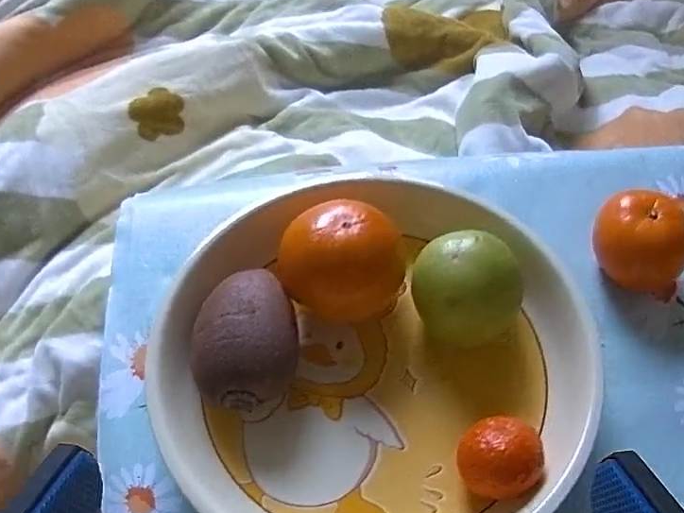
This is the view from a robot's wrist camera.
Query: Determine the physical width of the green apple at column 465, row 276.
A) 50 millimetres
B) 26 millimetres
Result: A
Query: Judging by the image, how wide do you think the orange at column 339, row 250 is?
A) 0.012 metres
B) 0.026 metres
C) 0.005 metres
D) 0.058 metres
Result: D
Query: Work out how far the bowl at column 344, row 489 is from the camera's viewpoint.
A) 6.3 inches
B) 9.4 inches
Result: B
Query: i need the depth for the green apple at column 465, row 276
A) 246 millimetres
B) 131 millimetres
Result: A
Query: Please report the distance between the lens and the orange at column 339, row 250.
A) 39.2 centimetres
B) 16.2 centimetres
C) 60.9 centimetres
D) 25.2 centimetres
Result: D
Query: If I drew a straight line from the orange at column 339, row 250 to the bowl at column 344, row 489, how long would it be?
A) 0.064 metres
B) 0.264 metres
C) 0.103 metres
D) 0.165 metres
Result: C
